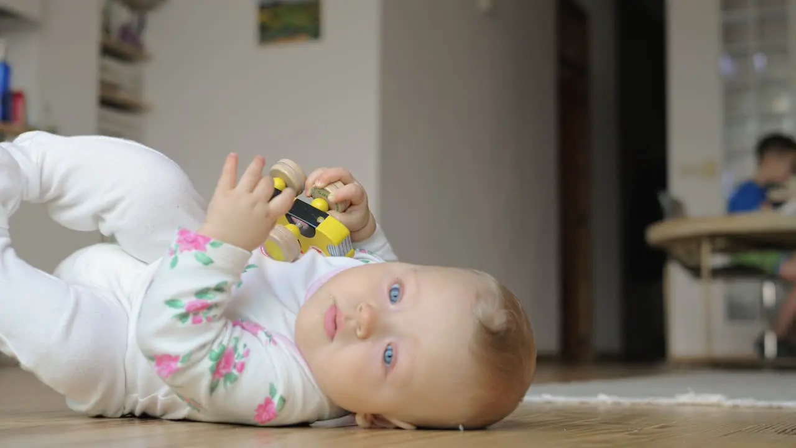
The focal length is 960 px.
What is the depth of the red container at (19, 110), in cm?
348.2
